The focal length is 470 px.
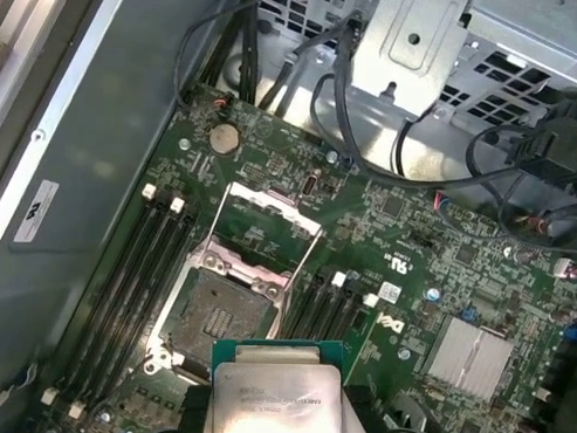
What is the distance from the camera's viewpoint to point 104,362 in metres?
0.30

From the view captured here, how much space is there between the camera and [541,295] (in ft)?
1.06

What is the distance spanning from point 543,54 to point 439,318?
0.17 m

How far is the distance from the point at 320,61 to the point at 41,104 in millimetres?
219

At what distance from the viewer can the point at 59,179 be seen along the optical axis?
0.20 m

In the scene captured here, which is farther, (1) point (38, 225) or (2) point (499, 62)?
(2) point (499, 62)

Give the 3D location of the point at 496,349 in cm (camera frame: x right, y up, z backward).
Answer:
(13.5, -8.6, -31.0)

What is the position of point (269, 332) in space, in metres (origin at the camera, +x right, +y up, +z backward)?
(-0.013, -0.078, -0.309)

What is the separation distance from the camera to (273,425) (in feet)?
0.49

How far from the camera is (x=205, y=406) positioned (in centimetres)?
13.7

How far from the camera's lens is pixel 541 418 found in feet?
1.03

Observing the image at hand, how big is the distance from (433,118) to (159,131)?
7.62 inches

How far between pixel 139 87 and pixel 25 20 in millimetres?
171

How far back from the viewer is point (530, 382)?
318 mm

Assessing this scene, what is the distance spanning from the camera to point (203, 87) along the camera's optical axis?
31.9 cm

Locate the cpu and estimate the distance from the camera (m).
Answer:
(276, 411), 0.151 m

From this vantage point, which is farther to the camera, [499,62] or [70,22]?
[499,62]

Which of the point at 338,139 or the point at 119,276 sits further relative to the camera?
the point at 338,139
